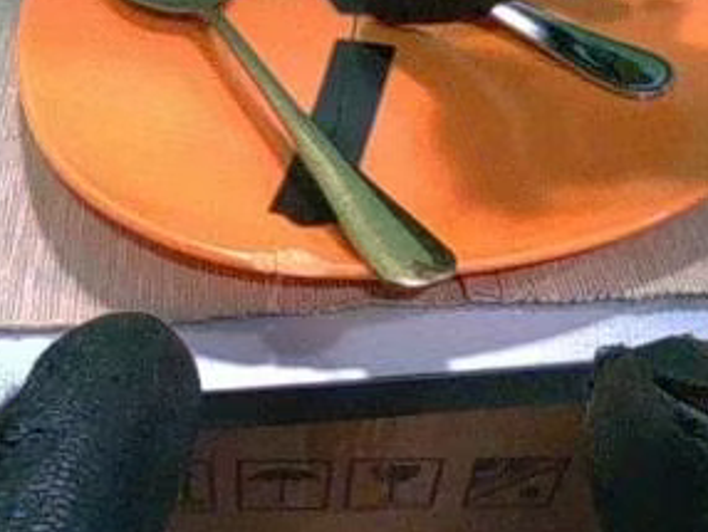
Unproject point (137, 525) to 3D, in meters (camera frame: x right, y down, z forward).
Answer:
(-0.017, 0.020, 0.076)

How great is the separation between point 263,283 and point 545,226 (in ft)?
0.22

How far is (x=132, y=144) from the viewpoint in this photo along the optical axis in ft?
0.81

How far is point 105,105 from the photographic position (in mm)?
256

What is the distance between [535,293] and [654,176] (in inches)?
1.79

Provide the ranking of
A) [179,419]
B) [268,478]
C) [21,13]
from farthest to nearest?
[268,478] > [21,13] > [179,419]

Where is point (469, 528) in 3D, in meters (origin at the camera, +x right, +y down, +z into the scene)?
(0.063, 0.144, 0.554)

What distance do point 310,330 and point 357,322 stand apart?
0.01 metres

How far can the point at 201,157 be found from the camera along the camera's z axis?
24.9 centimetres

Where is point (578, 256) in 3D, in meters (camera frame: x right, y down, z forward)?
(0.053, -0.002, 0.243)

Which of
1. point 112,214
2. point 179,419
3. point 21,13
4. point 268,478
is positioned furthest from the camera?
point 268,478

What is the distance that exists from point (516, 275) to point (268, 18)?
0.11 metres

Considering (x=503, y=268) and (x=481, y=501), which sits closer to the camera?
(x=503, y=268)

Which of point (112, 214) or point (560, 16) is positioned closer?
point (112, 214)

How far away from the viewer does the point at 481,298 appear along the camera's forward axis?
0.23 meters

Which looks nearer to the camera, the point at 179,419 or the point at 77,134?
the point at 179,419

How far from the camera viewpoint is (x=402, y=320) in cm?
23.2

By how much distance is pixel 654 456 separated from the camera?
8.5 cm

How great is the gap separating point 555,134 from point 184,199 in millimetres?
98

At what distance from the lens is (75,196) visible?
24.8 cm

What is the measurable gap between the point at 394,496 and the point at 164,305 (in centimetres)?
31.9

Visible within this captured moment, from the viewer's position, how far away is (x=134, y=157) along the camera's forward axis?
0.800 ft

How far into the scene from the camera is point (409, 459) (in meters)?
0.49
